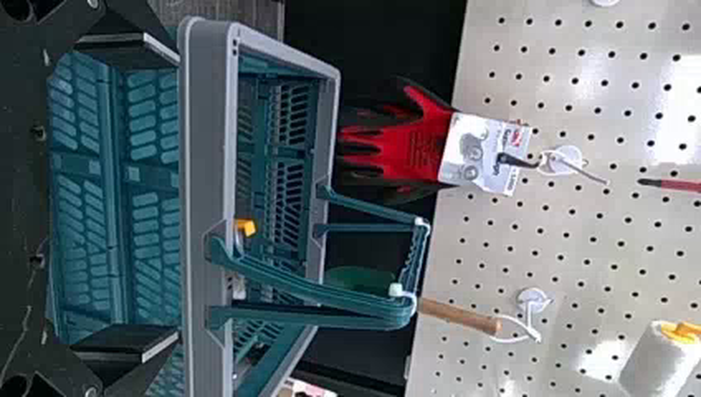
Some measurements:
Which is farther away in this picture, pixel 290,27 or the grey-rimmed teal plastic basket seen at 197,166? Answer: Pixel 290,27.
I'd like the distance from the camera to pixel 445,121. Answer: Approx. 386mm.
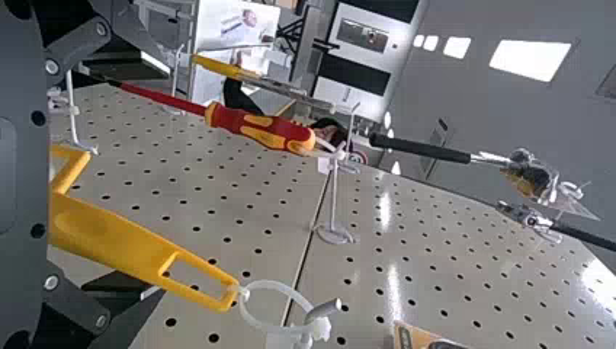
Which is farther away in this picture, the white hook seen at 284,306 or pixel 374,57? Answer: Pixel 374,57.
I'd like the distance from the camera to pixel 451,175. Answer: Approx. 3332mm.
